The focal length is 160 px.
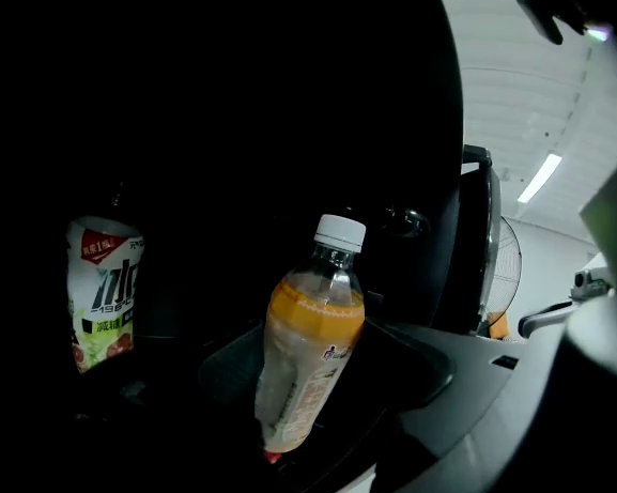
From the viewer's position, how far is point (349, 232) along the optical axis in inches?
3.42

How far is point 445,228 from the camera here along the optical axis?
0.138m

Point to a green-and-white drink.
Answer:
(104, 295)

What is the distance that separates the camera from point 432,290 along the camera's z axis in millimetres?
138

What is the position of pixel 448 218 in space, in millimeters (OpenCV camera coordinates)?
(148, -28, 137)

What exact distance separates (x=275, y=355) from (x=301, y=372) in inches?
0.72

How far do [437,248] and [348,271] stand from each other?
119 mm

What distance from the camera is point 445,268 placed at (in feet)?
0.448

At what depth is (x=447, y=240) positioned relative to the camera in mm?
137

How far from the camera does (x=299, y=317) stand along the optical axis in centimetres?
7.7

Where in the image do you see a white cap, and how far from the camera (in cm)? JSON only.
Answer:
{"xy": [341, 233], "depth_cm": 8.7}

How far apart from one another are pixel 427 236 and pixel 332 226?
11.8 centimetres

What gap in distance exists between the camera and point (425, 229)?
0.456ft

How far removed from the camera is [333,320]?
7.6cm

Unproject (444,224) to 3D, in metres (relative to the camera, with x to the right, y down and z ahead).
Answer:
(0.141, -0.023, 0.138)
